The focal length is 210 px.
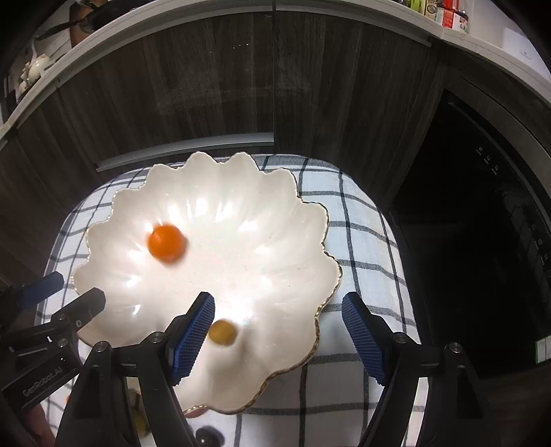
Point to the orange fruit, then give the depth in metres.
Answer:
(166, 243), 0.220 metres

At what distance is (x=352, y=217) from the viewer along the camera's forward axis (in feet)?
0.893

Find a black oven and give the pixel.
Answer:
(482, 224)

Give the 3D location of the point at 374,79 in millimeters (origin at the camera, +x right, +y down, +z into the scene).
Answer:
(216, -356, 348)

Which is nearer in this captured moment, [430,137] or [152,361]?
[152,361]

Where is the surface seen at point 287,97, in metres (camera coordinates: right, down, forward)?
(0.019, -0.311, 0.401)

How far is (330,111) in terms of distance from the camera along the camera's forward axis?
16.96 inches

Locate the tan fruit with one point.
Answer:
(223, 332)

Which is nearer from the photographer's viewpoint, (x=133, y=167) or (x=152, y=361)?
(x=152, y=361)

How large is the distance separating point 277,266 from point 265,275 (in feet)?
0.055

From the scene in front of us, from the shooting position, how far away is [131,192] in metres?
0.228

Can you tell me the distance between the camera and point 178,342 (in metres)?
0.065

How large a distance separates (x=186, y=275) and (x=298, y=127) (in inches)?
16.77

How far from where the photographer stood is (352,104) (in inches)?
16.16

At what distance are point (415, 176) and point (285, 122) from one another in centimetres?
39.5

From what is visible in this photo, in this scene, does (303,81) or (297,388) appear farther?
(303,81)

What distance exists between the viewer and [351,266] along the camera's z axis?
0.771 ft

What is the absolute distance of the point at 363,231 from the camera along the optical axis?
0.858 ft

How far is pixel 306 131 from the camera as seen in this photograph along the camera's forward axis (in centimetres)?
48.3

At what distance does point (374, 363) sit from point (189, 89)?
0.530m
